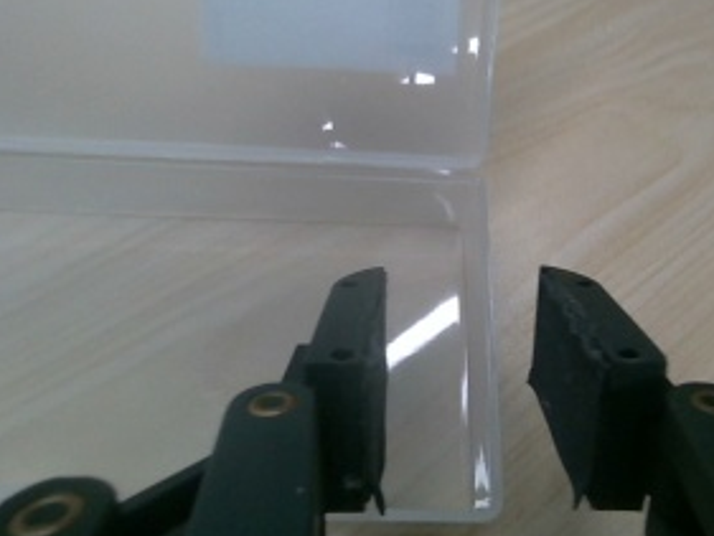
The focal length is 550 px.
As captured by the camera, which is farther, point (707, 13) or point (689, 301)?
point (707, 13)

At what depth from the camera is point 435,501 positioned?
0.11 metres

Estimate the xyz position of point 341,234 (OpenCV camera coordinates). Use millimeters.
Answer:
(-4, -8, 142)

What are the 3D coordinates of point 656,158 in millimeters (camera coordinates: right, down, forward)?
(87, -32, 152)

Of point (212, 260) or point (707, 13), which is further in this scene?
point (707, 13)

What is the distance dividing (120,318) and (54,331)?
1.4 cm

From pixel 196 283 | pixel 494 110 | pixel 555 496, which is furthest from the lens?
pixel 494 110

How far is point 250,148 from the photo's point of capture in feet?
0.50

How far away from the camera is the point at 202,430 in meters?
0.12

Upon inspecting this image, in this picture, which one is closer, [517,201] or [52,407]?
[52,407]

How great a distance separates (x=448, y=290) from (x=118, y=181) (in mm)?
91

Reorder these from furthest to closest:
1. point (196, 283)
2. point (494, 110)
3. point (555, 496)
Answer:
1. point (494, 110)
2. point (196, 283)
3. point (555, 496)

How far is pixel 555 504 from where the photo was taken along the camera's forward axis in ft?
0.36

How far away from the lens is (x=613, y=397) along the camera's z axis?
2.67 inches

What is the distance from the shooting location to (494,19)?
0.17 meters

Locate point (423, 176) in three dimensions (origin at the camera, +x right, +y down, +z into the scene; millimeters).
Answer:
(18, -24, 147)

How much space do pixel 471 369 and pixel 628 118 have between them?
0.09 meters

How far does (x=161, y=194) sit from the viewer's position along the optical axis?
148 mm

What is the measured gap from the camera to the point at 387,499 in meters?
0.11

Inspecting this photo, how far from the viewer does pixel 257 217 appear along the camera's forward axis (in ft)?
0.47

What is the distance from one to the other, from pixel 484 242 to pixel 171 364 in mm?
81
